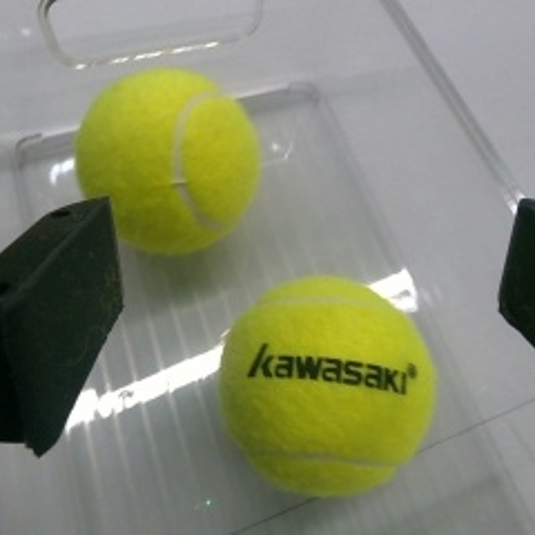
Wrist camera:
Prompt: What's the camera's distance to the tennis ball at pixel x=328, y=375? Use inches.
Response: 4.9 inches

Prompt: For a two-finger grasp, how wide is the tennis ball at pixel x=328, y=375? Use inches.
Response: 2.3 inches

